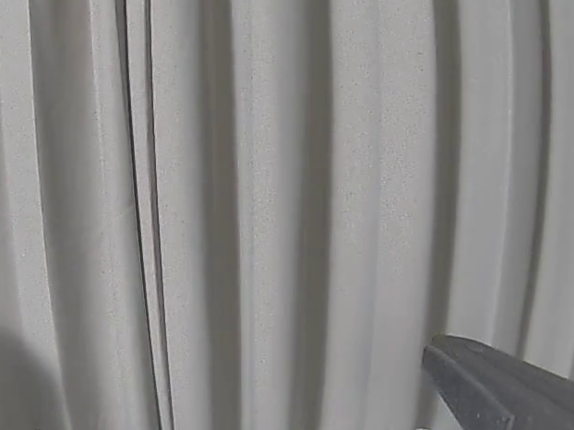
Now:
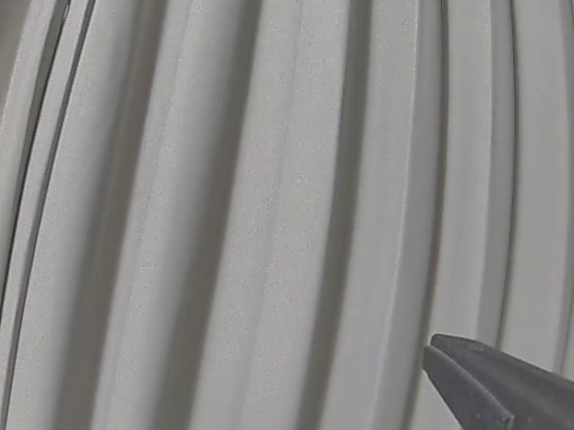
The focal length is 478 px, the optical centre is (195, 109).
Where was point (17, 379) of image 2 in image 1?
[165, 266]
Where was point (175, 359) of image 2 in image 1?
[306, 219]
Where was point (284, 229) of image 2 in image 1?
[390, 75]
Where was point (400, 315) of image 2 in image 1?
[518, 144]
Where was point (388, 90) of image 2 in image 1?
out of view
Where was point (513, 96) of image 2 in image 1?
out of view
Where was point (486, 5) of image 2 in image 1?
out of view
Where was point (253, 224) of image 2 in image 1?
[358, 76]
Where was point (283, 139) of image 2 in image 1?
out of view
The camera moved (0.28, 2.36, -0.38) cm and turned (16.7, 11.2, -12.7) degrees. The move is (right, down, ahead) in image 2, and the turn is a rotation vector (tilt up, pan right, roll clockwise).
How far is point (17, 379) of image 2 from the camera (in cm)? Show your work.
In image 1: (165, 266)
Lens distortion: too large to triangulate
Depth ≈ 63.9 cm
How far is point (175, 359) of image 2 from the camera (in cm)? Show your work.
In image 1: (306, 219)
Lens distortion: too large to triangulate
Depth ≈ 71.0 cm
